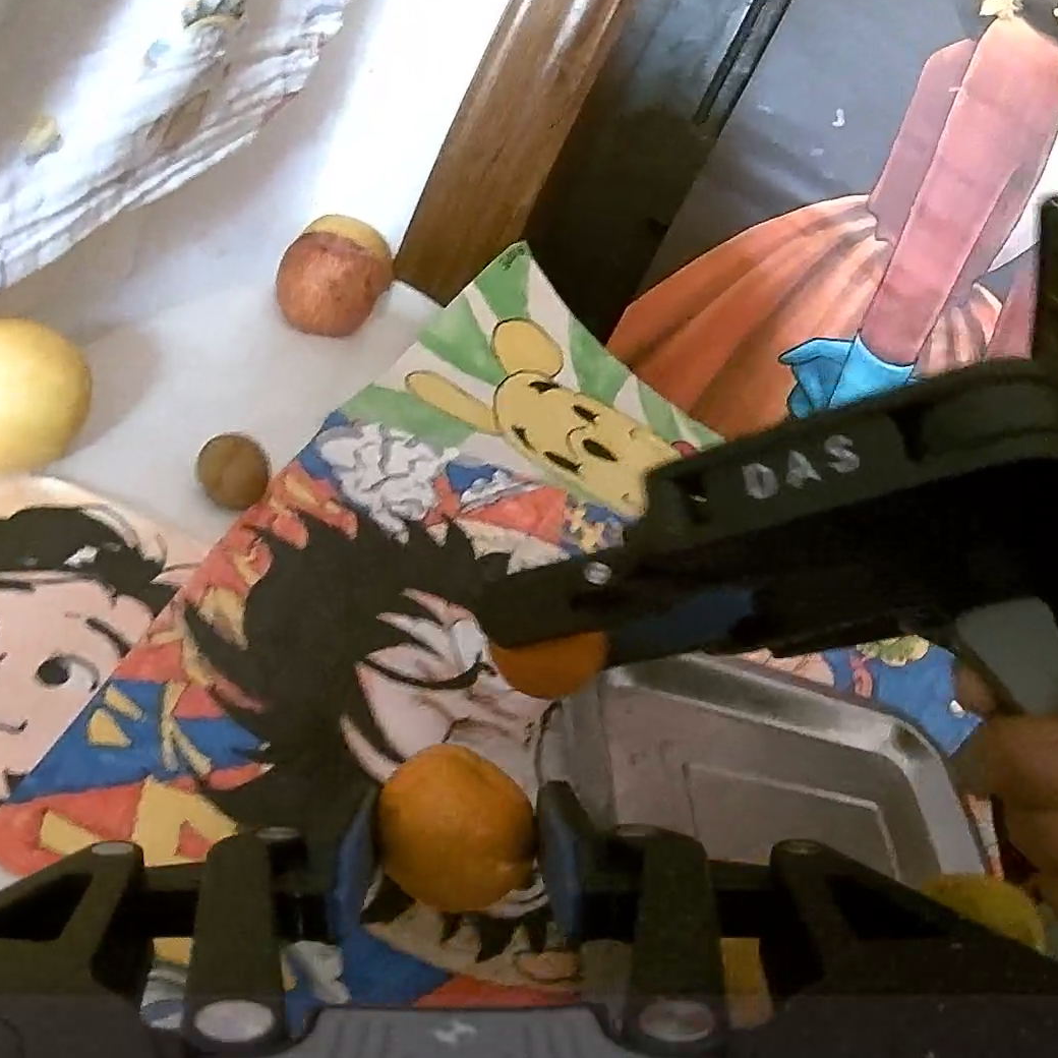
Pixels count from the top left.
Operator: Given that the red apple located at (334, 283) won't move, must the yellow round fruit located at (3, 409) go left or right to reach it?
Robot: right
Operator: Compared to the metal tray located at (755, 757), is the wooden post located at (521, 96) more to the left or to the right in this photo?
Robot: left
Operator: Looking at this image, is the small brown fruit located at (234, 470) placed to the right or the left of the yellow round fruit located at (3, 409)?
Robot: right
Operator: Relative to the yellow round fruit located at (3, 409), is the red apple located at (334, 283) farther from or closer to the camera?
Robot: farther
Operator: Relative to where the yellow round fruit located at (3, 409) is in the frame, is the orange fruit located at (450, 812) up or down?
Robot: down
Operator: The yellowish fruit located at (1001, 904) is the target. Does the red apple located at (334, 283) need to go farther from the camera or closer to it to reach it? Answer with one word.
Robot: closer
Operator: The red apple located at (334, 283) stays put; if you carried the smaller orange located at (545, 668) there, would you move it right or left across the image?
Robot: left
